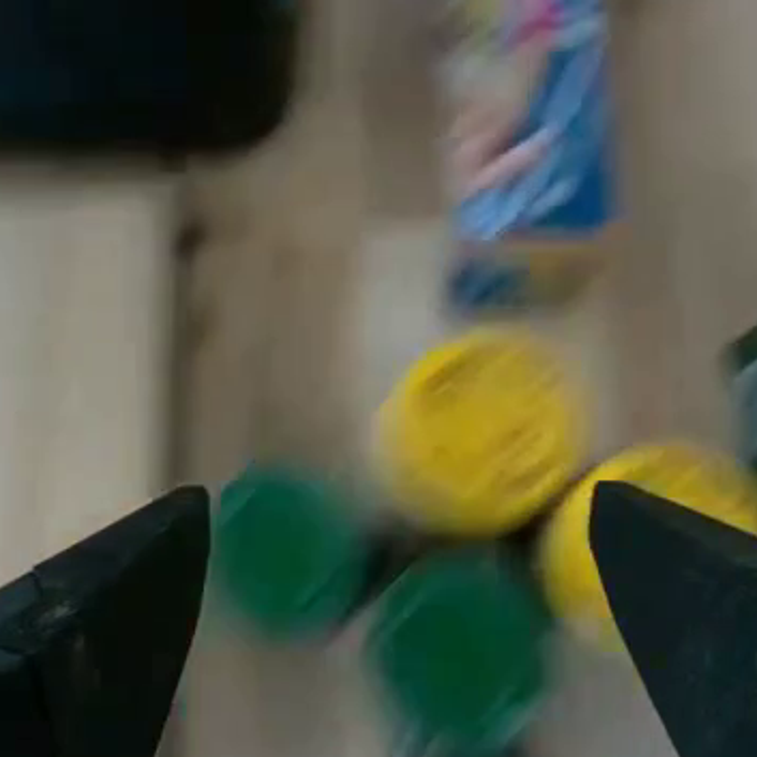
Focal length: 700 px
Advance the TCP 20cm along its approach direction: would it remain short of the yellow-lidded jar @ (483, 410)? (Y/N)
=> N.
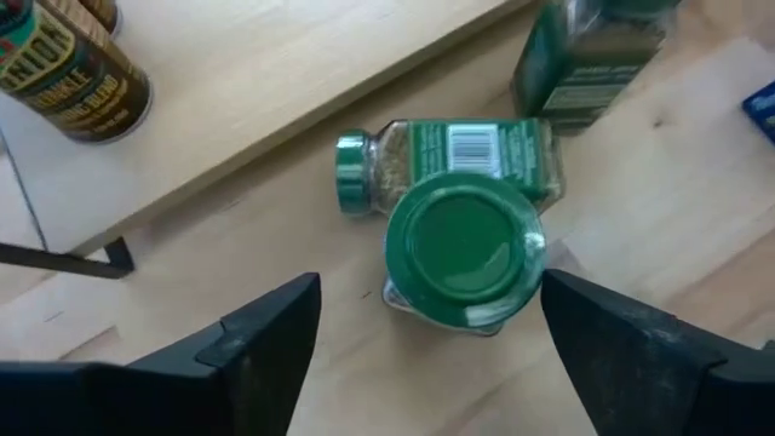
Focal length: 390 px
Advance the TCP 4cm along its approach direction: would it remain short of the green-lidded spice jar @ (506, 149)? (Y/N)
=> Y.
